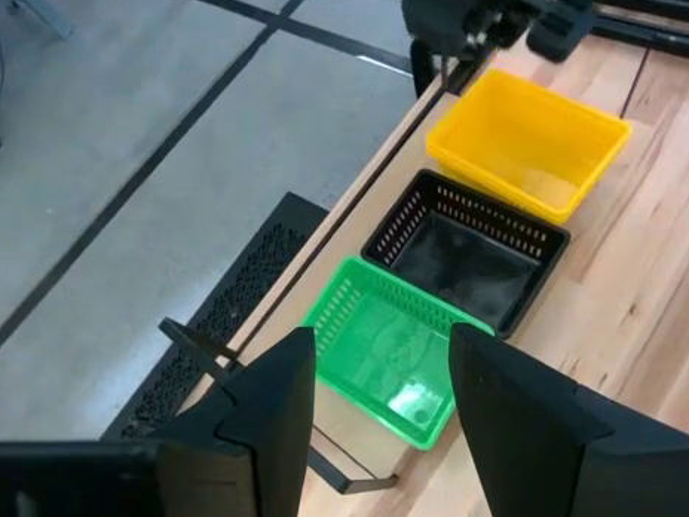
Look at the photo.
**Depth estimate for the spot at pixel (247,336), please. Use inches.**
22.0 inches

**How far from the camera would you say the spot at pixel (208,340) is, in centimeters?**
46.9 centimeters

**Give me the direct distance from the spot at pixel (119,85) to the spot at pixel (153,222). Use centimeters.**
84.9 centimeters

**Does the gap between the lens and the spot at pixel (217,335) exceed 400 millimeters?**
Yes

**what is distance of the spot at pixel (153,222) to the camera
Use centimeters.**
178.7 centimeters

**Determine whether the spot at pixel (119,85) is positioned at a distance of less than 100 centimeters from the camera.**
No

